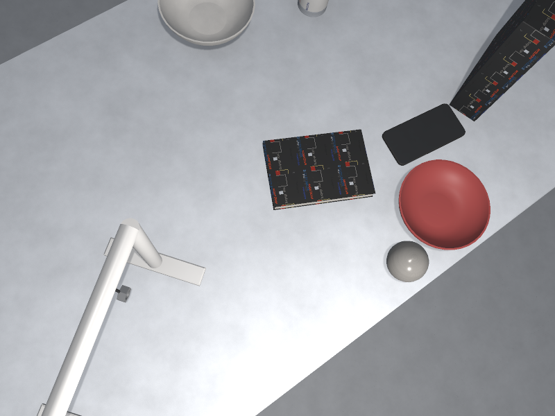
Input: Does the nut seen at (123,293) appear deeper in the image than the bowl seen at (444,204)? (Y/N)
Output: N
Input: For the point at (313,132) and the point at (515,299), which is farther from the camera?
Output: The point at (515,299)
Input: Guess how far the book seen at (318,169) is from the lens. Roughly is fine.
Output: 0.89 m
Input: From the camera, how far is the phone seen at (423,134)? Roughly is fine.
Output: 0.94 m
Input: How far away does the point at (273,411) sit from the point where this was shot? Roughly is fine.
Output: 1.55 m
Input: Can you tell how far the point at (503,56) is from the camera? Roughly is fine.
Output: 0.80 m
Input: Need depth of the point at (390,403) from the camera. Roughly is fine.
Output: 1.59 m
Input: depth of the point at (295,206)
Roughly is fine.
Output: 0.89 m
